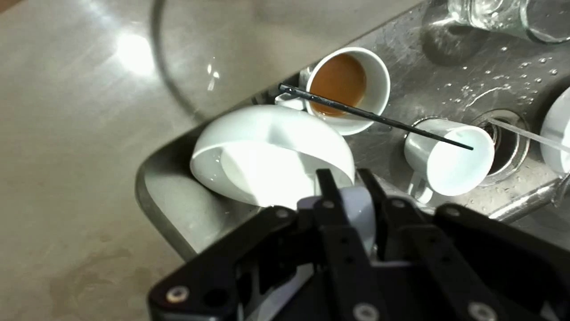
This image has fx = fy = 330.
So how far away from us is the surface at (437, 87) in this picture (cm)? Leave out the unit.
41.9

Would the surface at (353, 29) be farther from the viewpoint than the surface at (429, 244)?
yes

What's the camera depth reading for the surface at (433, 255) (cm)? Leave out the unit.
9.0

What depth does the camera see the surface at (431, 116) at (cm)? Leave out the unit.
43.5

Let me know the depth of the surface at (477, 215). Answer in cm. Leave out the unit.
11.8

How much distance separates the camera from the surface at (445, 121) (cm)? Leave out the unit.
41.4

